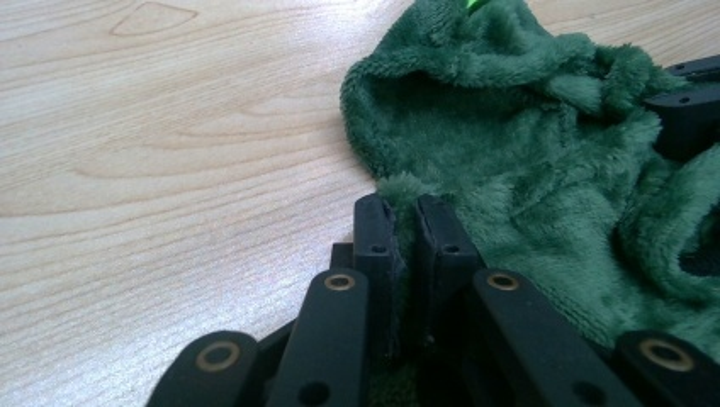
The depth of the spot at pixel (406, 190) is 100 millimeters.
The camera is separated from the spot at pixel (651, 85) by 117 millimeters.
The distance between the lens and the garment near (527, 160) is 114 millimeters.
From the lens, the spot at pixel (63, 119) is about 117 millimeters away.
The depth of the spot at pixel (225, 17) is 144 millimeters.
